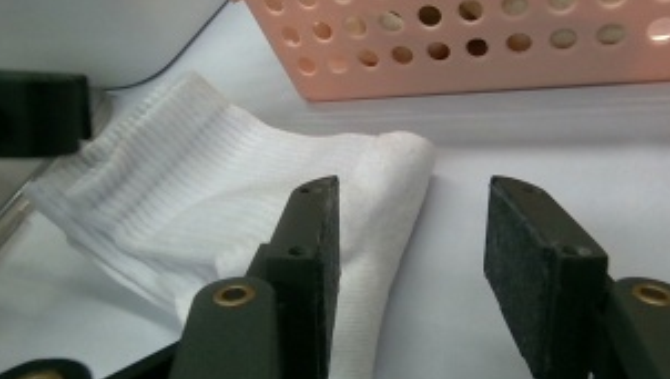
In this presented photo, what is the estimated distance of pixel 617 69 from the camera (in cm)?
16.3

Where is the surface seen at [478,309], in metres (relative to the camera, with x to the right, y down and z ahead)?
(0.041, 0.034, 0.133)

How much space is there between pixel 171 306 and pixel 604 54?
17.3 centimetres

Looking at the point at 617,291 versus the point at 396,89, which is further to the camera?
the point at 396,89

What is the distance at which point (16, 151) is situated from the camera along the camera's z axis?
0.474ft

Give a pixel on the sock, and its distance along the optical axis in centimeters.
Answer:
(240, 213), 16.0 centimeters

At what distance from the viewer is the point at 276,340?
0.063 m

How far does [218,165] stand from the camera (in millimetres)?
183

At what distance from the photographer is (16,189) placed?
0.889ft

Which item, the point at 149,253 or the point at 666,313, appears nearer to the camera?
the point at 666,313

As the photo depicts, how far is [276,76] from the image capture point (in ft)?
0.865

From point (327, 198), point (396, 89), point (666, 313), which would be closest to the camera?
point (666, 313)

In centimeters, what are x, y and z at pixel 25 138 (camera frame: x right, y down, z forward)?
(-8.8, -1.5, 14.4)

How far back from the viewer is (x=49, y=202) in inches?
6.74

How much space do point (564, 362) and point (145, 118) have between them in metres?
0.155

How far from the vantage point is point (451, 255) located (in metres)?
0.148

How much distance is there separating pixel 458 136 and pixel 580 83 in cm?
4.9

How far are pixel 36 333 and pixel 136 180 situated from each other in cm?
7.5
